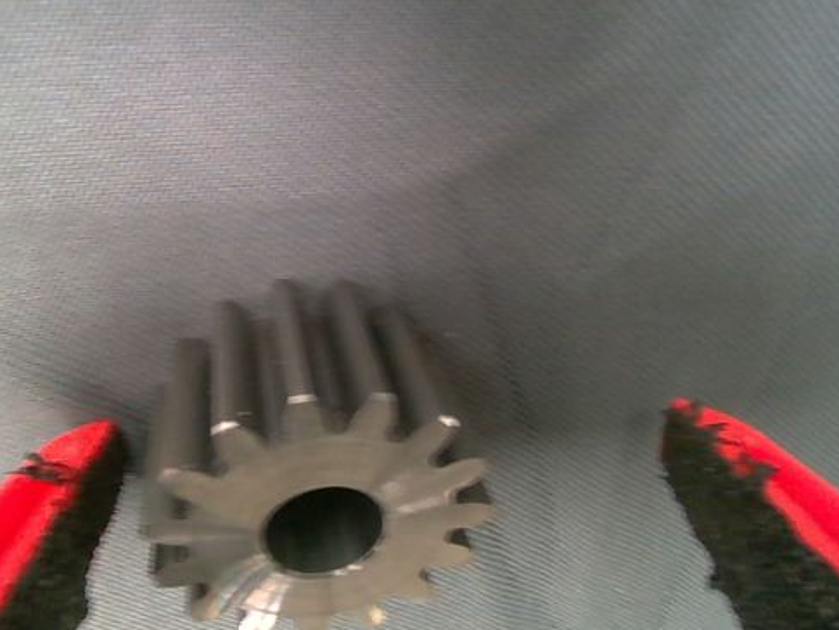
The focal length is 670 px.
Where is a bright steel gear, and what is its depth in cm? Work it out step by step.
Position in the image: (301, 513)
Edges: (216, 322), (373, 624)
Span in the image = sqrt((373 - 216)^2 + (624 - 322)^2) = 340 px
Real span ≈ 4.6 cm
Distance from the camera = focal length * real span / span in the image = 670 * 4.6 / 340 = 9.1 cm
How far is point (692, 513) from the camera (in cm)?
8.9
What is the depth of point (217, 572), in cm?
8.2
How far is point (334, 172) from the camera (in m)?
0.087
